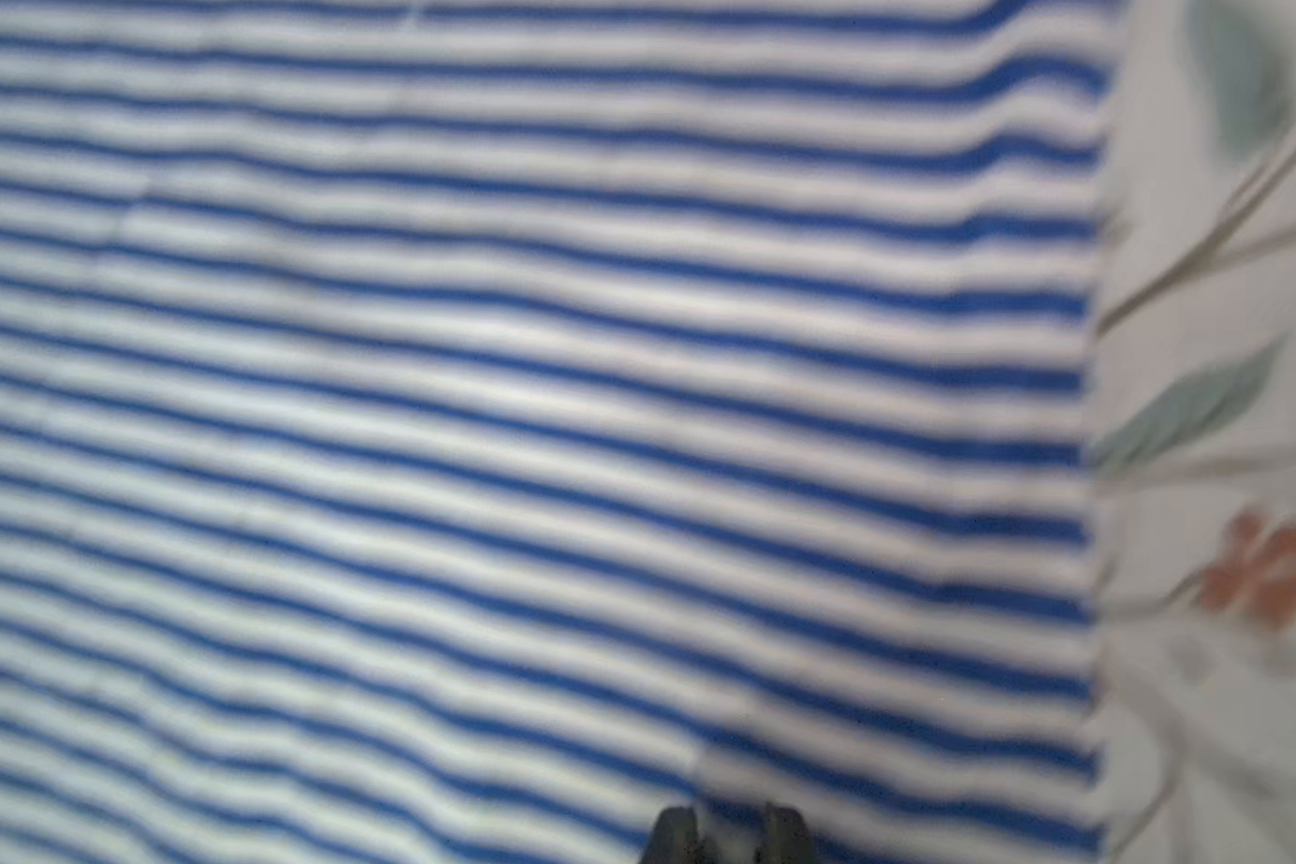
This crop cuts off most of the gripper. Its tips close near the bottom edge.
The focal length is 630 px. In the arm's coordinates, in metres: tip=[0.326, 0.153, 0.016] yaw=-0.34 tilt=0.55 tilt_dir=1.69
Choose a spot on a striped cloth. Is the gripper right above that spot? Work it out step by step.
Striped cloth: pixel (465, 336)
Spot straight below the gripper: (735, 824)
Offset right in the image ≈ -0.048 m
Offset up in the image ≈ 0.075 m
Image right, in the arm's axes = (cos(yaw), sin(yaw)) = (cos(-0.34), sin(-0.34)) = (0.943, -0.333)
Image up, in the arm's axes = (-sin(yaw), cos(yaw)) = (0.333, 0.943)
Move = offset right * image right + offset up * image up = -0.048 * (0.943, -0.333) + 0.075 * (0.333, 0.943) = (-0.020, 0.087) m
Goal = tip + move = (0.326, 0.153) + (-0.020, 0.087) = (0.306, 0.240) m
Distance to move = sqrt((-0.020)^2 + 0.087^2) = 0.089 m
Lined up (within 0.02 m)? 0.089 >= 0.02, so no
